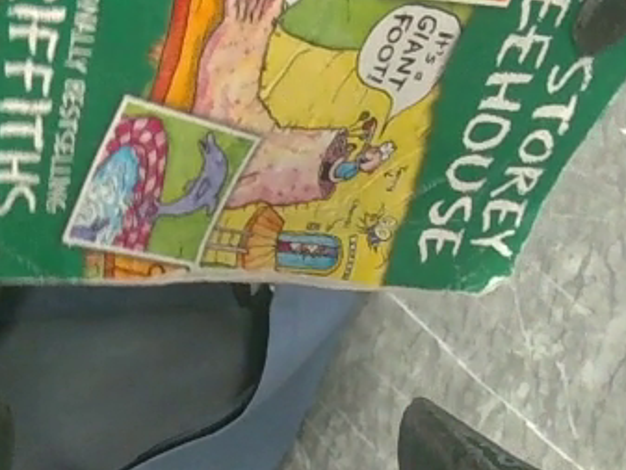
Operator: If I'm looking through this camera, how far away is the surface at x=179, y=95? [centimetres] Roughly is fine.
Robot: About 18 cm
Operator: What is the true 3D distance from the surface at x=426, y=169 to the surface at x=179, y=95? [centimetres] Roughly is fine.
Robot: About 8 cm
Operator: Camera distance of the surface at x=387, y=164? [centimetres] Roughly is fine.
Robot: About 22 cm
